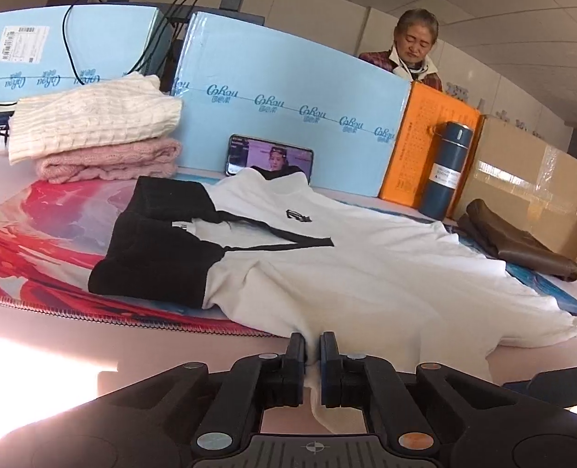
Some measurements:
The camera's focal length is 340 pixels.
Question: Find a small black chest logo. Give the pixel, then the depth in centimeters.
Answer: (299, 216), 39 cm

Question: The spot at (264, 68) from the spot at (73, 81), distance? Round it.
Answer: 34 cm

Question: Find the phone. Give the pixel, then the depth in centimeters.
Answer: (270, 162), 59 cm

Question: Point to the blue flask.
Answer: (447, 171)

